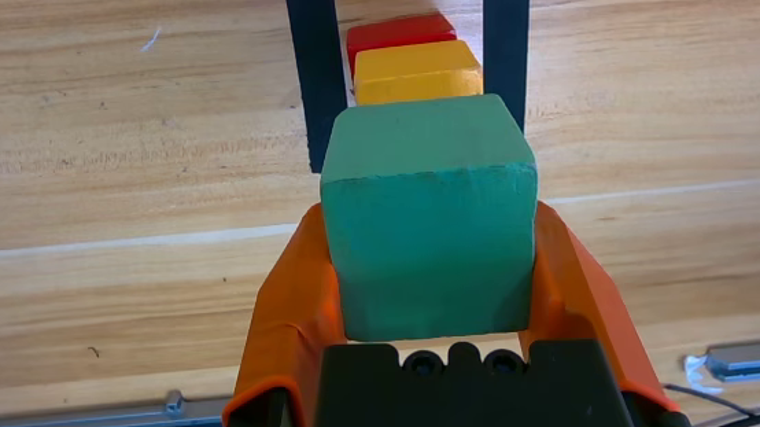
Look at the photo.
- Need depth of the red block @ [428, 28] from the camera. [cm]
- 22.1 cm
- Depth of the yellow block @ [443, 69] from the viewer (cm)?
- 15.9 cm
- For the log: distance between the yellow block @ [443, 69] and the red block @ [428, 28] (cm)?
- 6.9 cm
